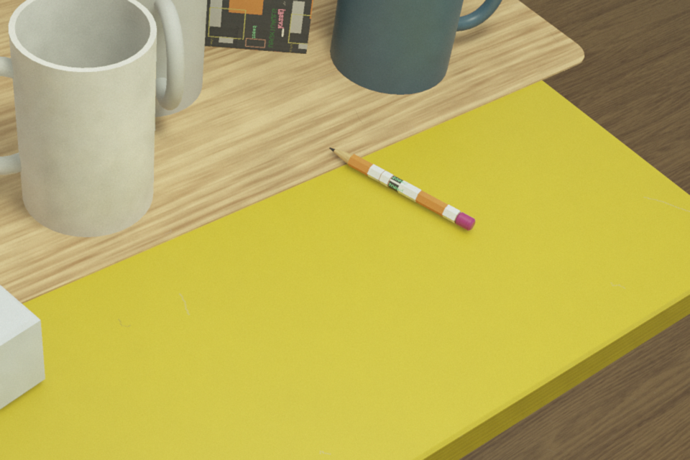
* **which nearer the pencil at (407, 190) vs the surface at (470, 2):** The pencil at (407, 190).
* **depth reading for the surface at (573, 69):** 2.106 meters.
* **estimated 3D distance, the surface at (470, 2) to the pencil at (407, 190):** 0.222 meters.
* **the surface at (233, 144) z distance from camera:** 0.716 meters.
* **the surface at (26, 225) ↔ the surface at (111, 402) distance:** 0.129 meters.
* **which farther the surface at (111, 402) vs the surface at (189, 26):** The surface at (189, 26).
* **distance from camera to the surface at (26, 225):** 0.648 meters.
